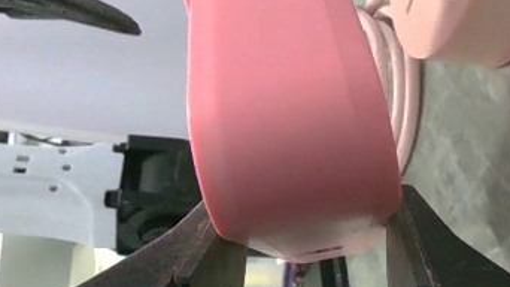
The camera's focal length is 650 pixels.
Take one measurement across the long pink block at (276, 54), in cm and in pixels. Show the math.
Real span ≈ 3.0 cm
Opposite edges: (188, 73), (363, 36)
Span in the image = √((363 - 188)² + (73 - 36)²) = 179 px
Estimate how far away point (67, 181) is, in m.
0.443
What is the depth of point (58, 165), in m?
0.449
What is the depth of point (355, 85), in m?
0.101
